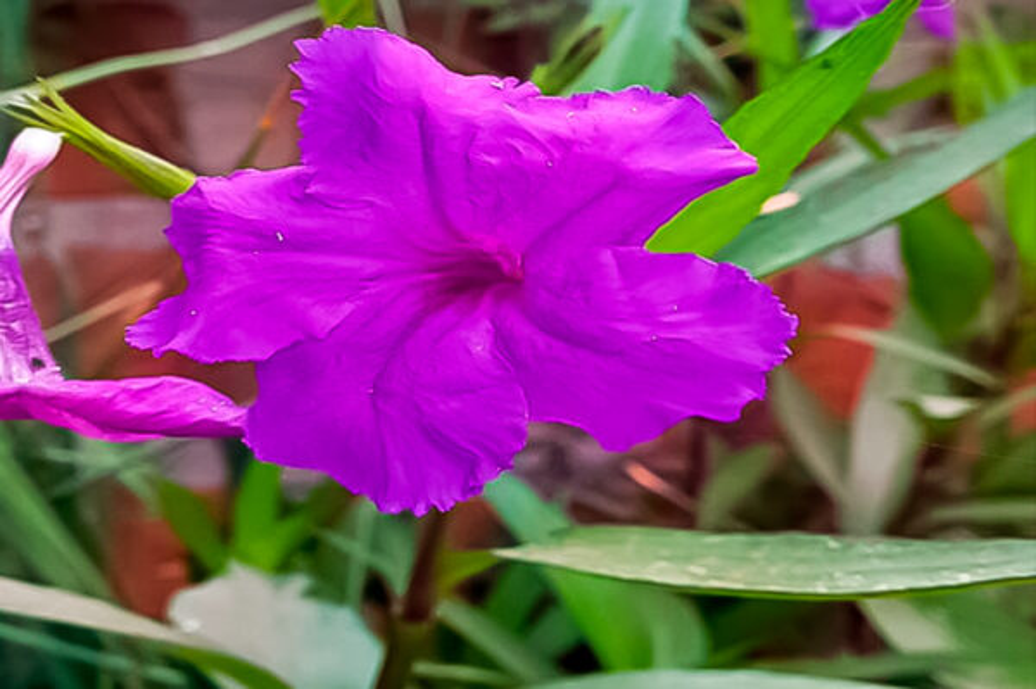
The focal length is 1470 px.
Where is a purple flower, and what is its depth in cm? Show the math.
Location: (465, 273)
Edge pixels: (128, 335), (765, 289)
Size in pixels = sqrt((765 - 128)**2 + (335 - 289)**2) = 639 px
Actual size ~ 4.8 cm
Depth = focal length * actual size / size in pixels = 1470 * 4.8 / 639 = 11.0 cm
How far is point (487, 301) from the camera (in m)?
0.117
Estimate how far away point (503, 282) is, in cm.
11.8
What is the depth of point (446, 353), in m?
0.113
